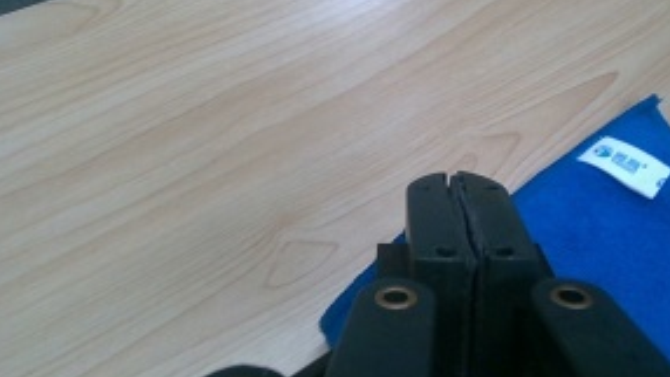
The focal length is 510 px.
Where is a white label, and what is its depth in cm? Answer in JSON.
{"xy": [640, 172], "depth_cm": 22.4}
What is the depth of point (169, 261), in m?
0.190
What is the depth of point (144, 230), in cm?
19.5
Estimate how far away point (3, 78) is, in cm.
22.3
